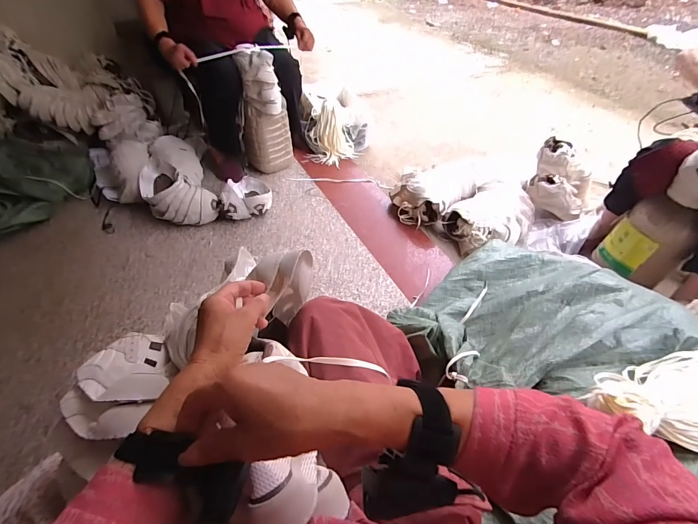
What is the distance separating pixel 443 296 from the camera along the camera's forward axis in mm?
1004

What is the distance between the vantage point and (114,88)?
141.0 cm

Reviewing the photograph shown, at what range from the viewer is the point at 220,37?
51.32 inches

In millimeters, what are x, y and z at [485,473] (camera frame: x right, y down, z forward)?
(99, 153, 246)

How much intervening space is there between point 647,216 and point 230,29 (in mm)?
1568

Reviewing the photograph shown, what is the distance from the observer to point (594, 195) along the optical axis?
157.6 centimetres

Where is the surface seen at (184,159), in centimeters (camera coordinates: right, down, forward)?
(-64.3, -40.3, 133.7)

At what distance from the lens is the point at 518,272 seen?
98.8 cm

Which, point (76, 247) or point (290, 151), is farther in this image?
point (290, 151)

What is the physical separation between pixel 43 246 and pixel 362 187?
3.767 feet

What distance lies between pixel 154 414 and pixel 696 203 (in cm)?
130.0

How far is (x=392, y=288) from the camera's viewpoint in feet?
3.485

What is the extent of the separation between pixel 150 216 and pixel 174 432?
1.195 metres

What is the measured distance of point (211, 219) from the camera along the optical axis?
4.038 feet

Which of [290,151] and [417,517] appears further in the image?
[290,151]

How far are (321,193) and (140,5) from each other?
87.2 centimetres

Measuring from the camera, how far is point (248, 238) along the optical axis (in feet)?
3.991

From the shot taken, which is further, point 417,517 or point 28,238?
point 28,238

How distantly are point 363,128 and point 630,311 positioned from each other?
124.3 centimetres

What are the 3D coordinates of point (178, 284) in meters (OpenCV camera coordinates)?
(-0.536, 0.072, 1.076)

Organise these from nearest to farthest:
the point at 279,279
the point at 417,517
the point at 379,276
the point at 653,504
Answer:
the point at 653,504
the point at 417,517
the point at 279,279
the point at 379,276

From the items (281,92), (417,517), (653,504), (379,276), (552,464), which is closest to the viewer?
(653,504)

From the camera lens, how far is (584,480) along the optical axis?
0.226 m
